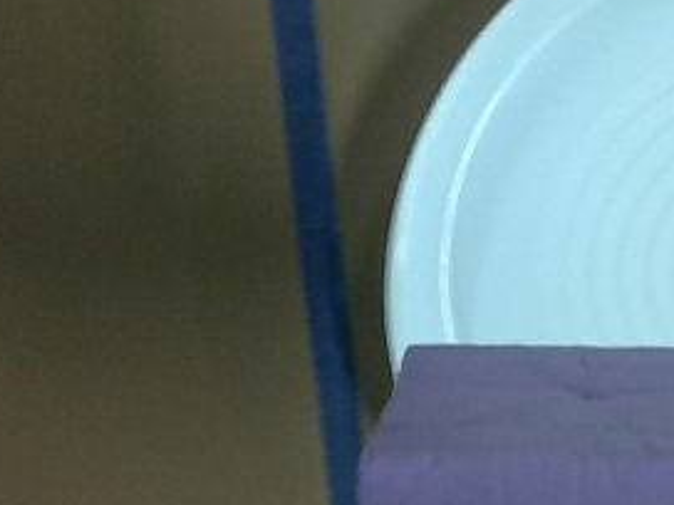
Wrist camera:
Input: Distance of pixel (392,451) from the lens?
Options: 0.25 meters | 0.12 meters
Output: 0.12 meters
Input: How far away does pixel (385,335) sit from the point where this was shot?
Options: 0.17 meters | 0.47 meters | 0.28 meters
Output: 0.28 meters
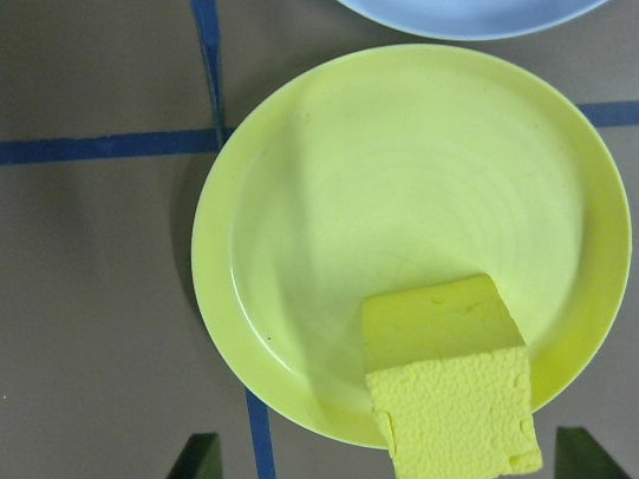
Input: Distance of pixel (293,192) from the lens?
Options: 0.09 meters | 0.39 meters | 0.24 meters | 0.15 meters
Output: 0.24 meters
Input: How far away does the yellow plate near (411,233) sit from the point where this was shot?
Options: 0.14 meters | 0.25 meters | 0.08 meters
Output: 0.25 meters
